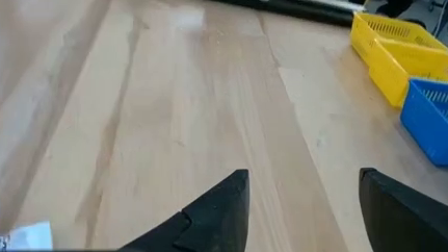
1. Dragging the white tube to the right in the image: toward the centre or away from the centre?
Toward the centre
2. Would a rightward sideways sweep of the gripper, in the camera's view, be the direction that could clip the white tube?
No
